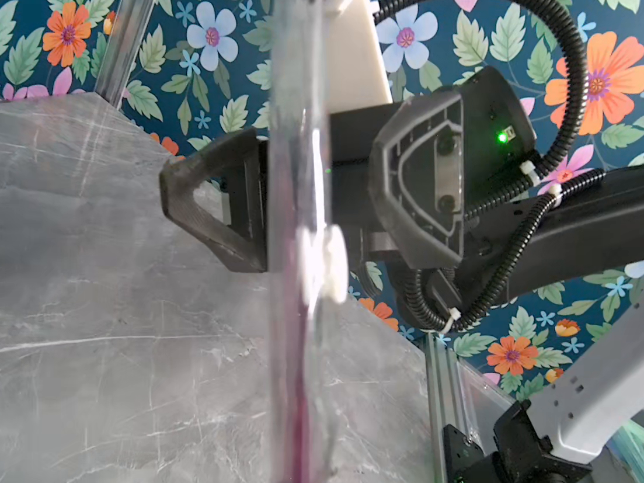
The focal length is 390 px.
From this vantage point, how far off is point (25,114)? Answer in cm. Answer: 50.9
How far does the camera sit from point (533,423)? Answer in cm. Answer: 40.7
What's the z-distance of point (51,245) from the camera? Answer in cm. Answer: 39.1
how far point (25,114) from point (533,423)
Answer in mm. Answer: 703
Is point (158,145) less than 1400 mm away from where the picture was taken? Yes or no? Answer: yes
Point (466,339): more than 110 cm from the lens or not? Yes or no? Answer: no
